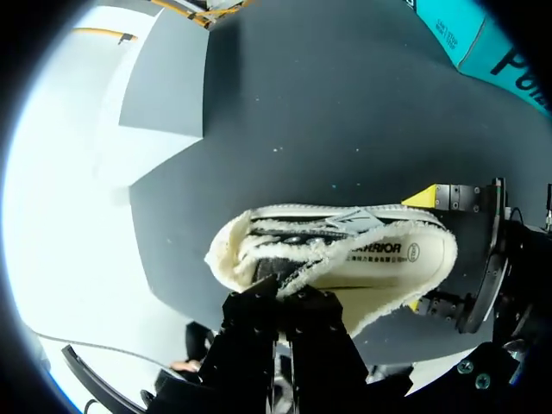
What distance separates the spot at pixel (263,171) from the spot at pixel (395,178) in centimetres? Reply in plain English.

Straight line: 14.6 centimeters.

What distance separates the spot at pixel (373,169) from the spot at pixel (348,112) in centimetres? Reply in plain English.

Straight line: 6.6 centimeters.

What distance separates the spot at pixel (360,178) from the spot at pixel (165,211) in centimetres? Reply in plain English.

Straight line: 33.8 centimeters.

The spot at pixel (282,150) is how far from the camera in centimetres? Reply in plain English.

Its depth is about 19.7 centimeters.

Checking: how far is the spot at pixel (395,178) from my camera right now in centimetres? Reply in plain English.

Approximately 15.3 centimeters.

Check which of the spot at pixel (263,171) and the spot at pixel (373,169) is farther from the camera. Reply in plain English.

Probably the spot at pixel (263,171).

How much distance separates the camera from the spot at pixel (165,211) in centimetres? Reply in plain English.

It's roughly 30.6 centimeters from the lens.

Please report the distance between the lens and the spot at pixel (348,112). (in centimetres) Reply in plain English.

Approximately 16.1 centimeters.

